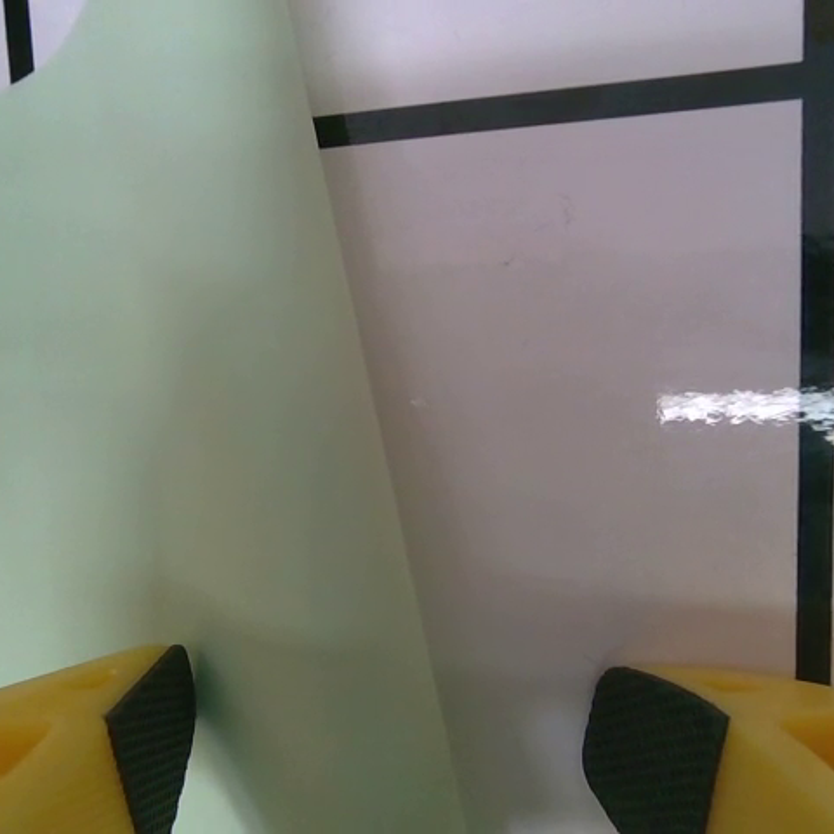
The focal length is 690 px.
**Question:** What movement along the gripper's own three axes takes its tips to the pale mint-green paper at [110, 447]? Measure in cm.
**Answer:** Left: 4.1 cm, up: 2.8 cm, forward: 1.4 cm.

